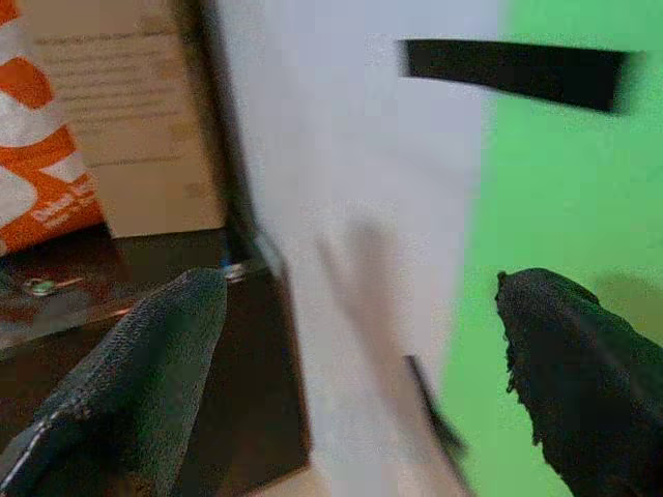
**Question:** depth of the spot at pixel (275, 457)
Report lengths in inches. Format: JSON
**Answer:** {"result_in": 30.7}

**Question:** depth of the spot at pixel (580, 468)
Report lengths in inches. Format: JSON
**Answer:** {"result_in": 2.8}

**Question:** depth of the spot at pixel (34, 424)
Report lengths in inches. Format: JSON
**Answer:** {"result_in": 2.1}

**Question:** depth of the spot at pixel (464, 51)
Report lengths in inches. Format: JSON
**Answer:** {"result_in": 6.4}

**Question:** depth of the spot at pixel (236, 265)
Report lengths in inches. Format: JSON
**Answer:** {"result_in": 21.6}

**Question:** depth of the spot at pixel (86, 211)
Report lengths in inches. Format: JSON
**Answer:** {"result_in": 24.1}

